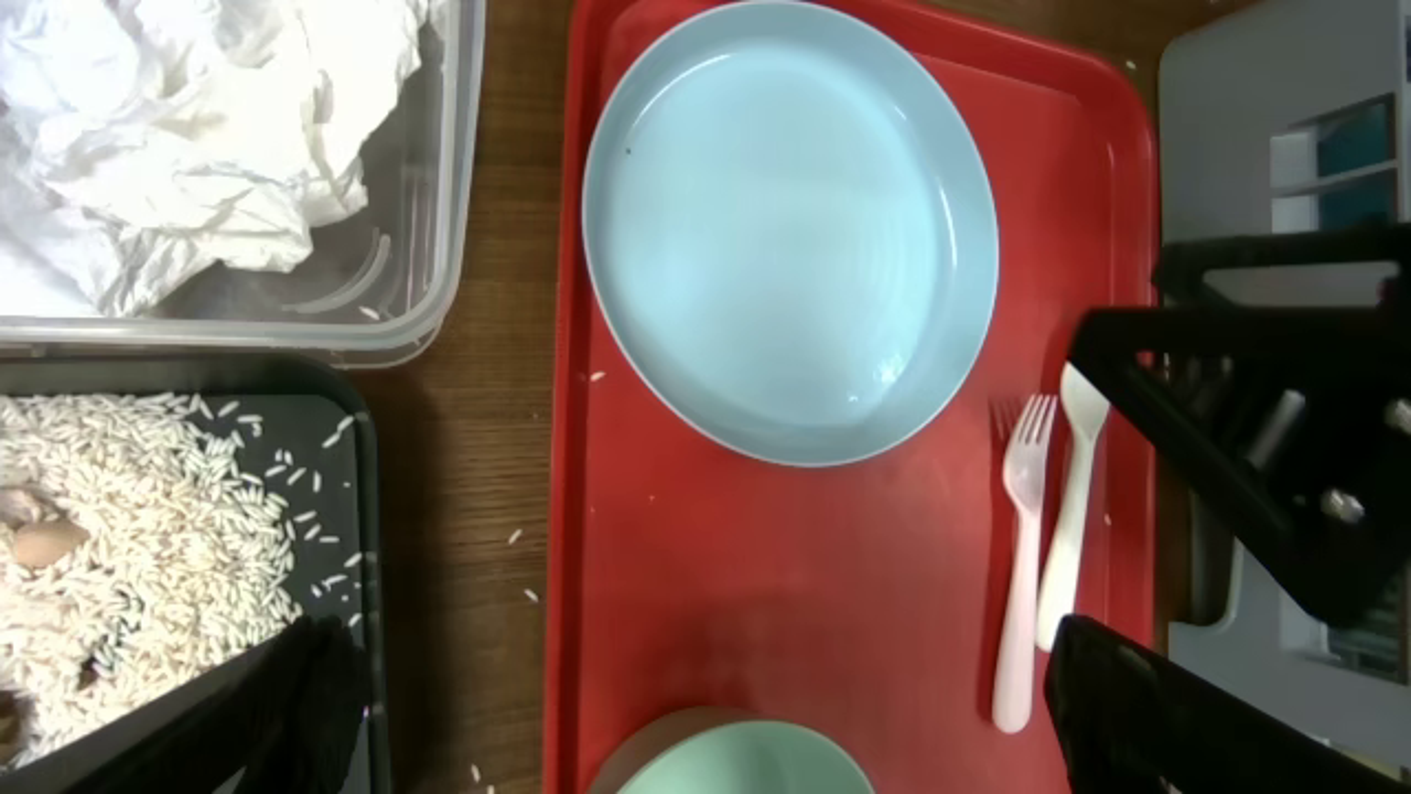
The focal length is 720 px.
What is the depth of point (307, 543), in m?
0.24
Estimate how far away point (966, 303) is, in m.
0.31
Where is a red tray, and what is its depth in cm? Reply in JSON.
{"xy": [777, 592], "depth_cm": 29.7}
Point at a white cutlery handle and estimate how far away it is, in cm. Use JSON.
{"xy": [1017, 640], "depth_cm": 33.1}
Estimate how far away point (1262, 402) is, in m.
0.15
